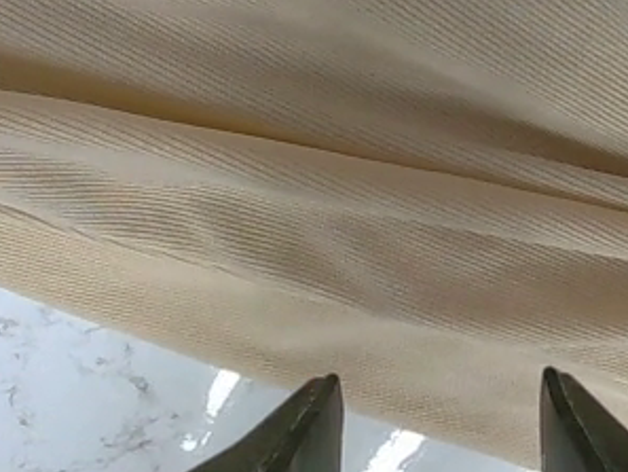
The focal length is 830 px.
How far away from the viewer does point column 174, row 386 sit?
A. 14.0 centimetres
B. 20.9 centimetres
B
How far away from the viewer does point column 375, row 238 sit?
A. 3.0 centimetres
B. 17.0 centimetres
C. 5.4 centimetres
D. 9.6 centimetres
B
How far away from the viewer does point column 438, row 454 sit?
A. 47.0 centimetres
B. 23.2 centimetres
B
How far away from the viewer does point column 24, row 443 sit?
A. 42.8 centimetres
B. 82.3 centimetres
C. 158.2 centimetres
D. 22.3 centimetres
D
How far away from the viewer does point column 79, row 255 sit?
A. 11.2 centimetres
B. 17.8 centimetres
B
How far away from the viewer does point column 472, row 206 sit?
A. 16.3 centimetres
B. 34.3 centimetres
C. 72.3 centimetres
A
